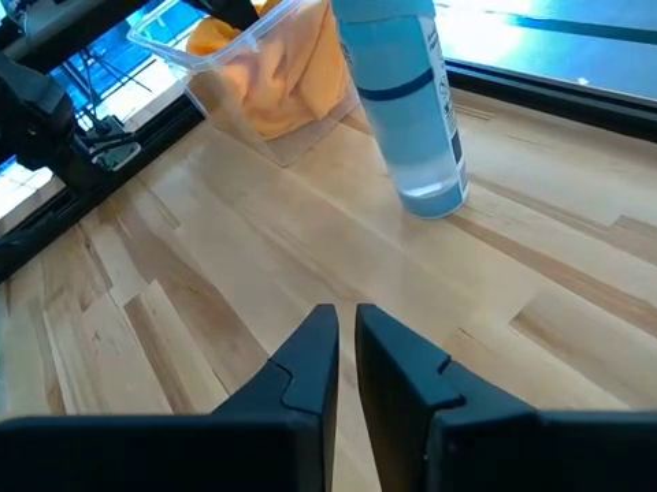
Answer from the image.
Based on the hand-eye camera, up or down to aim at the orange cloth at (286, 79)?
Answer: For the fingers to point right at the orange cloth, the wrist-cam view says move up.
What depth would a depth sensor at the camera report for the orange cloth?
Answer: From where the picture was taken, the orange cloth is about 0.456 metres away.
Measure the sideways offset of the orange cloth from the jaws.
Answer: The horizontal offset in the image from the tool tip to the orange cloth is 0.034 metres to the left.
